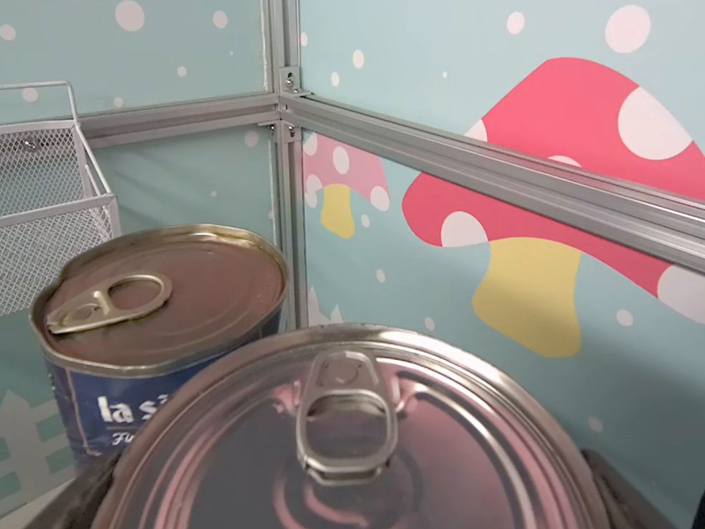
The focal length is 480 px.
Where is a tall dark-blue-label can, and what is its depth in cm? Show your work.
Pixel: (172, 295)
Endpoints: (52, 388), (255, 234)
Size in pixels = √((255 − 52)² + (388 − 234)²) = 255 px
Physical size ≈ 7.5 cm
Distance from the camera = focal length × physical size / size in pixels = 480 × 7.5 / 255 = 14.1 cm
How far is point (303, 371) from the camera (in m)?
0.102
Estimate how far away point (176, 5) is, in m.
0.527
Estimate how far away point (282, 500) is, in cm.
8.3
